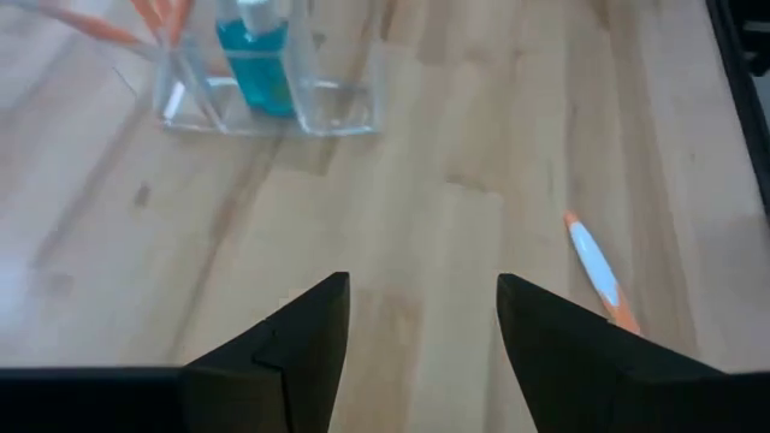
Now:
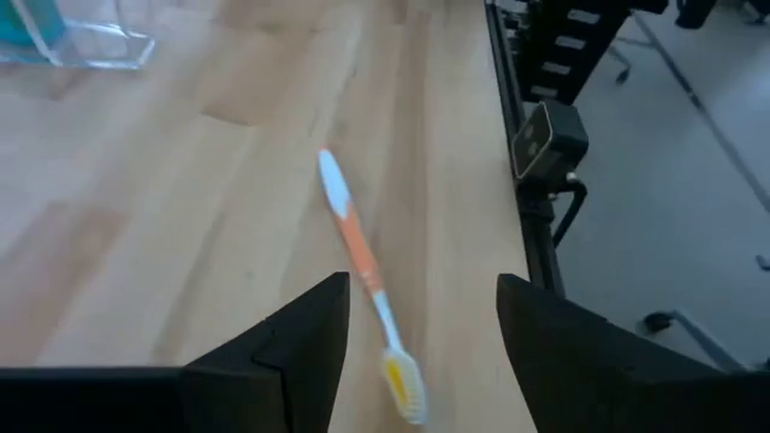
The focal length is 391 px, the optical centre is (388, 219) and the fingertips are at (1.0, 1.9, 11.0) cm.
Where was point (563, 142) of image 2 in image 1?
out of view
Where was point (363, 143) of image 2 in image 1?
[603, 203]
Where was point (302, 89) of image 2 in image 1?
[527, 138]
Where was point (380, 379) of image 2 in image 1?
out of view
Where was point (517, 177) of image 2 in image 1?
out of view
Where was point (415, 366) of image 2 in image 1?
out of view
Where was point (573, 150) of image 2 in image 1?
out of view
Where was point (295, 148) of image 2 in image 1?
[539, 215]
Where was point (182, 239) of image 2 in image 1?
[472, 326]
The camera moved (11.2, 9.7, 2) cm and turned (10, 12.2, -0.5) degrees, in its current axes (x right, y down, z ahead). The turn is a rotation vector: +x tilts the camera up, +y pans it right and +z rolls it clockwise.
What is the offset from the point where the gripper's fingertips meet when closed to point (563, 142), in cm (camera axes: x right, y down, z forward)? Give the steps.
Match in image 1: out of view, so can't triangulate
Estimated depth ~ 24.2 cm
Right of the camera = (x - centre x) * depth / focal length = (563 - 388) * 24.2 / 391 = 10.8 cm
Down from the camera = (y - centre y) * depth / focal length = (142 - 219) * 24.2 / 391 = -4.8 cm
From the fingertips = (right, down, depth) - fingertips = (10.8, -4.8, 24.2) - (1.0, 1.9, 11.0) = (9.8, -6.7, 13.2) cm
Would closing now pinch that exact spot? no
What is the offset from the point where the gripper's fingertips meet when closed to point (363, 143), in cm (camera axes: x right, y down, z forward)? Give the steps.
Match in image 1: (603, 203)
Lens distortion: small
Corrected for the turn = (603, 203) rotated by (-10, -12.2, 0.5) degrees = (506, 272)
Disparity in x = 506 - 363 = 143 px
Pixels from centre = 506 - 388 = 118 px
Depth = (focal length * move right - pixels from centre * move ahead) / disparity = (391 * 11.2 - 118 * 2) / 143 = (4379.2 - 236) / 143 = 4143.2 / 143 = 29.0 cm
Right of the camera = (x - centre x) * depth / focal length = (363 - 388) * 29.0 / 391 = -1.9 cm
Down from the camera = (y - centre y) * depth / focal length = (143 - 219) * 29.0 / 391 = -5.6 cm
From the fingertips = (right, down, depth) - fingertips = (-1.9, -5.6, 29.0) - (1.0, 1.9, 11.0) = (-2.9, -7.5, 18.0) cm
Would closing now pinch that exact spot? no
